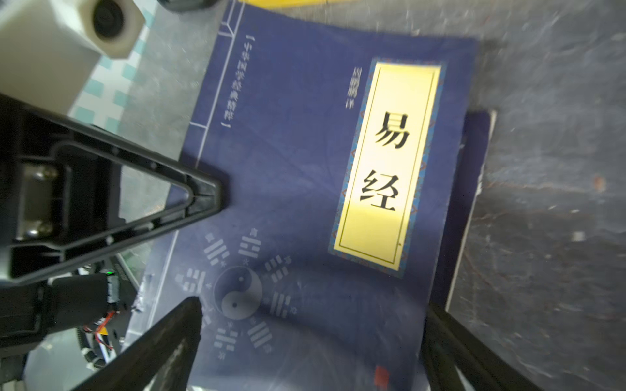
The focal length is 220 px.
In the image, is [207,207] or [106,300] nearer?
[207,207]

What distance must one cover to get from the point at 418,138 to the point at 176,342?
0.404 ft

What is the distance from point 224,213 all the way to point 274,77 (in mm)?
70

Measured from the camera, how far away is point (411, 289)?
0.093 metres

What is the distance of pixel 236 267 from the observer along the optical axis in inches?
4.17

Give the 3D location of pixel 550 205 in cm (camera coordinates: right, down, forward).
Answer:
(12.1, 0.8, 10.9)

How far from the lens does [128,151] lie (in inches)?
4.20

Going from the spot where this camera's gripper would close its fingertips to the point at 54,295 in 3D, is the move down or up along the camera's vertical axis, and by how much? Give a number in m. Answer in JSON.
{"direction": "down", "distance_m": 0.067}

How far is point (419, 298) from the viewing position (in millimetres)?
91

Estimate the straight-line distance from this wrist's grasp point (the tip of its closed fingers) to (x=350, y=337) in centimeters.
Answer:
2.0

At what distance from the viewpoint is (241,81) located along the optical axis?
0.378 feet

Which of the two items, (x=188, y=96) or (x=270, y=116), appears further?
(x=188, y=96)

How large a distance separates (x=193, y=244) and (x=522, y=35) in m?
0.211

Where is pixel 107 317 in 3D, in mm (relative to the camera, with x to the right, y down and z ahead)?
(-271, 162, 296)

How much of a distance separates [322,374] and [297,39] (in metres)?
0.150

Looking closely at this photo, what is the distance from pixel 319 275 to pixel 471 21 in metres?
0.175

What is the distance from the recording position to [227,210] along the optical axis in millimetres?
109

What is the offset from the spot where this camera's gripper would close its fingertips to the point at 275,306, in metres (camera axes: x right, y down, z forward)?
(-0.016, 0.000, 0.006)

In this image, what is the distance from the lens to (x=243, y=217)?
109mm

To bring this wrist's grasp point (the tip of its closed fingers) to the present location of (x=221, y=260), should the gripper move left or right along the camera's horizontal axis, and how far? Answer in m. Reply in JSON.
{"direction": "left", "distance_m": 0.043}

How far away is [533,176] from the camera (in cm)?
11.4

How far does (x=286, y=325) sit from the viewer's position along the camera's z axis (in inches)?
3.93

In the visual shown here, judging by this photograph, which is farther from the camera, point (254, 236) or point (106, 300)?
point (106, 300)

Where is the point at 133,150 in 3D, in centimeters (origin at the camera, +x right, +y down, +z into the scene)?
(-8.3, -1.8, 10.4)

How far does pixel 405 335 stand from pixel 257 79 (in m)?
0.131
